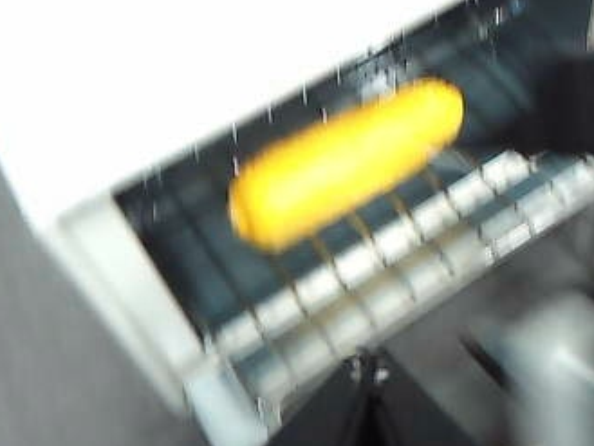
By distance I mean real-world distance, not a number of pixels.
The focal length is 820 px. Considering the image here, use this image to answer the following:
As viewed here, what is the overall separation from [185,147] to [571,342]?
155mm

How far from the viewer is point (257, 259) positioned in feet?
1.441

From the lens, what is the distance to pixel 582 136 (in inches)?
9.85

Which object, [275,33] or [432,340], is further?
[432,340]

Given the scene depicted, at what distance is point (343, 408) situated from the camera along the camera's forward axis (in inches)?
4.19

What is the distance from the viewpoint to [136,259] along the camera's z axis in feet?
1.101

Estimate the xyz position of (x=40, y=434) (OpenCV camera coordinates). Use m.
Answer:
(-0.140, 0.116, 0.469)

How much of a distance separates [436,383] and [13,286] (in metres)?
0.270

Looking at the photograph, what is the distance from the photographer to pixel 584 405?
216mm

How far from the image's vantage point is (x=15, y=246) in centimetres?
54.8

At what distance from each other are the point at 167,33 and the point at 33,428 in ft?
0.828

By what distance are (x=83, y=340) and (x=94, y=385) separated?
3.1cm

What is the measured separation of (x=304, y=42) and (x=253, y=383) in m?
0.213

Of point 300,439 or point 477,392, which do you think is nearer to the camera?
point 300,439

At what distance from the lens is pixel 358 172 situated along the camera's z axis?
393 mm

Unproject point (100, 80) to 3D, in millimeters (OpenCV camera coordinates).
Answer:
(-75, -55, 324)

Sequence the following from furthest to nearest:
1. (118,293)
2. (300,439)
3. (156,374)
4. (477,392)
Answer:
(477,392)
(156,374)
(118,293)
(300,439)

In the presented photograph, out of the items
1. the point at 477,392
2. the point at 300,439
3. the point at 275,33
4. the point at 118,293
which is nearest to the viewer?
the point at 300,439

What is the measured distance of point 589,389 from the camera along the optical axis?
0.705 feet

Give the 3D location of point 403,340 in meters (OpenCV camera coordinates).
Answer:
(0.060, 0.067, 0.462)

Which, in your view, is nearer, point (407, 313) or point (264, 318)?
point (264, 318)

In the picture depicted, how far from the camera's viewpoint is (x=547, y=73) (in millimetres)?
265

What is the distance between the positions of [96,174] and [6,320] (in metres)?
0.254
